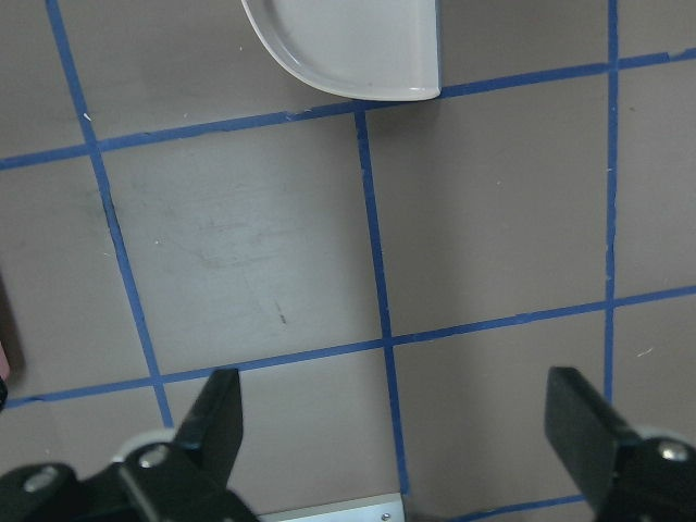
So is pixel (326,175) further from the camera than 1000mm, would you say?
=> No
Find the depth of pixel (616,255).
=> About 517mm from the camera.
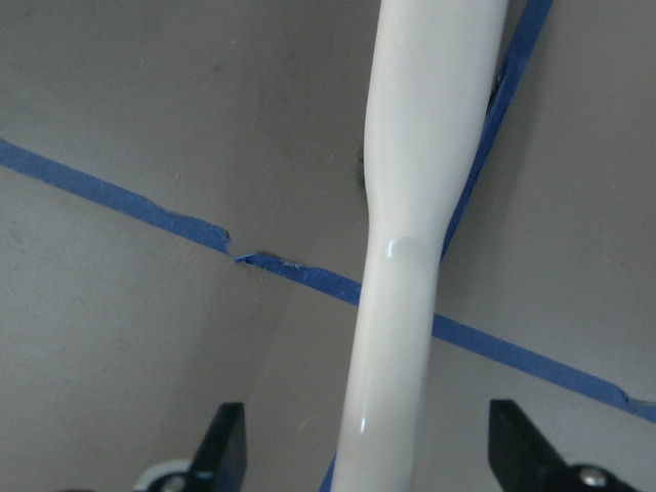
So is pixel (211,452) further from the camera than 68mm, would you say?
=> Yes
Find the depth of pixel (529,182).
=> About 201mm from the camera.
